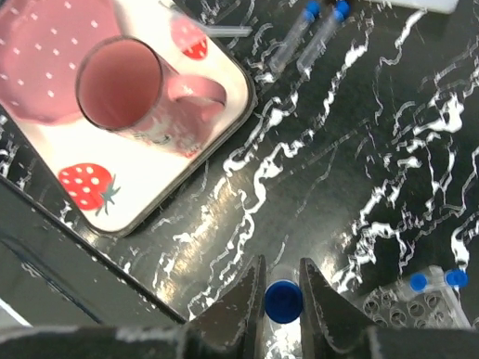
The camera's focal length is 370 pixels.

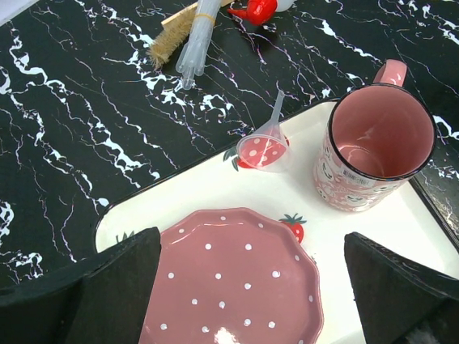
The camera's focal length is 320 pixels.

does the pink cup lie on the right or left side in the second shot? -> right
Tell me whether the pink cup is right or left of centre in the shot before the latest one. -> left
